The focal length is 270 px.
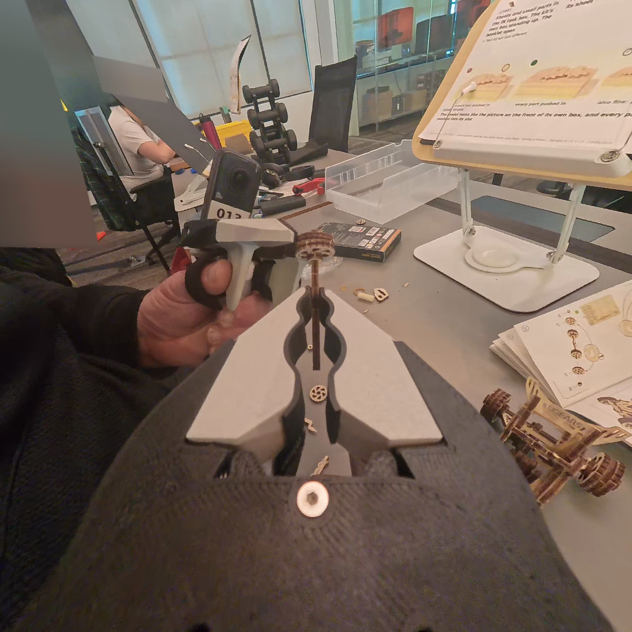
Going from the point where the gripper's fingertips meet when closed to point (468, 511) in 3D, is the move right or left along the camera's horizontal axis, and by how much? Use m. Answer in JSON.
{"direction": "right", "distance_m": 0.027}

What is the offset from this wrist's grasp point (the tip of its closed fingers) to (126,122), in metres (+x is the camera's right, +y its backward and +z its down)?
(-1.131, -1.430, -1.141)

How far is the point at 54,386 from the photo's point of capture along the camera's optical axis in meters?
0.17

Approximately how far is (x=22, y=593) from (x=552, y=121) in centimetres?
53.1

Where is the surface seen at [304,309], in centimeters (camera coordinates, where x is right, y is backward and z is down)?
(-0.5, -11.9, -0.3)

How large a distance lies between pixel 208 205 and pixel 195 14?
533.8 centimetres

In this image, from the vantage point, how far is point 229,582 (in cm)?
4.0

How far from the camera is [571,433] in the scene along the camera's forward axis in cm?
18.1

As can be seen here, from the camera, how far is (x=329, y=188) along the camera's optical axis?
71.1cm

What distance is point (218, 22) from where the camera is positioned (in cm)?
366.5

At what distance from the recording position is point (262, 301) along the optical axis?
0.22 metres

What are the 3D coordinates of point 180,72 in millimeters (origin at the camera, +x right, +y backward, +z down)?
(-1937, -3802, -3495)

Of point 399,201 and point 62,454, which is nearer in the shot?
point 62,454

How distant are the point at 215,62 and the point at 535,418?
5.51 m

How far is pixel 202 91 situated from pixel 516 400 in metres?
5.45

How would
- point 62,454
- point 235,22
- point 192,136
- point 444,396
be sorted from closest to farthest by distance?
point 444,396
point 62,454
point 192,136
point 235,22

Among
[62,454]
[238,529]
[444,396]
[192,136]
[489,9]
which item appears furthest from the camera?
[192,136]

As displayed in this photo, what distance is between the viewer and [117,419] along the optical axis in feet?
0.61

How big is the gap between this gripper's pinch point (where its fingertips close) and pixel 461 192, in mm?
399

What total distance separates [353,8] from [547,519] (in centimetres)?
603.3

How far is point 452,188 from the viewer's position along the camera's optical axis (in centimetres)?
69.1

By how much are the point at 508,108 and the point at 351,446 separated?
1.500 ft

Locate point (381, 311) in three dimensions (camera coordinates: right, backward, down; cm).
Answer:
(9.9, -40.2, -0.7)

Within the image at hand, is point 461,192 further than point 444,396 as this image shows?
Yes

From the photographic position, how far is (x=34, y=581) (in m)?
0.10

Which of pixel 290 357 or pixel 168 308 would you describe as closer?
pixel 290 357

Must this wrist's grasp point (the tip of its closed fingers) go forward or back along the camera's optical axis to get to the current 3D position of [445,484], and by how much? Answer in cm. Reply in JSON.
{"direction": "back", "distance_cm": 9.7}
